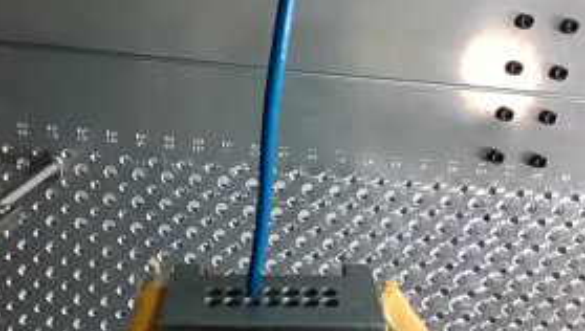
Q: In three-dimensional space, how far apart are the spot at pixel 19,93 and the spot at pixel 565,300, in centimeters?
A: 42.0 centimeters
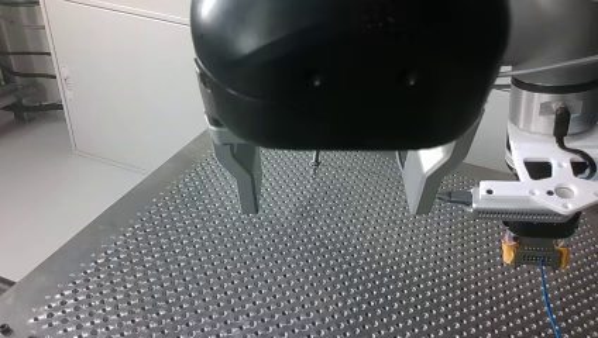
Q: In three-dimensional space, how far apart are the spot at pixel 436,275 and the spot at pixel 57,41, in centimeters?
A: 167.7 centimeters
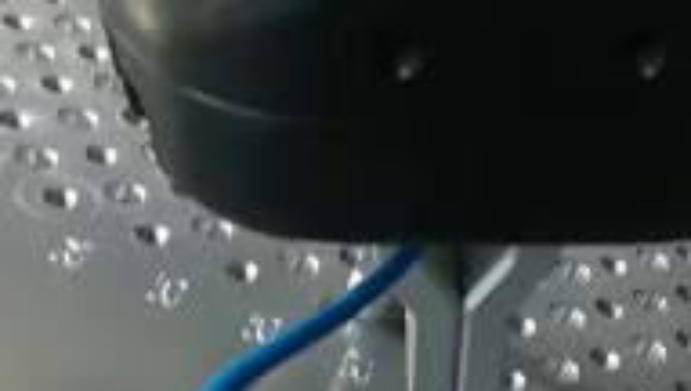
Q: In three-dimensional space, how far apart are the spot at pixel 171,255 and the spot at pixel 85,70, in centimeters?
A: 7.1 centimeters
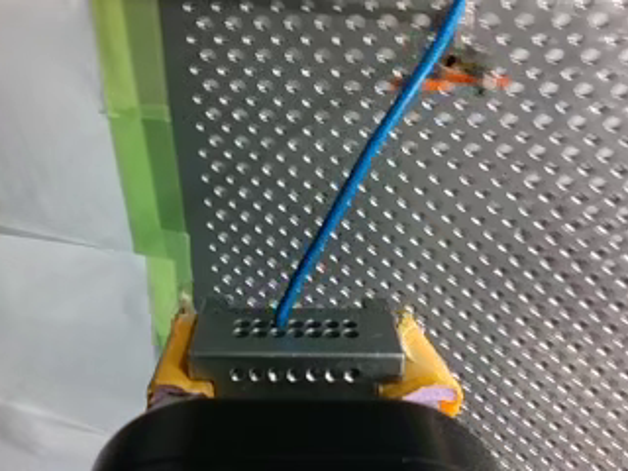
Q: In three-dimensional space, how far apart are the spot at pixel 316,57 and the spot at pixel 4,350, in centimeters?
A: 46.5 centimeters
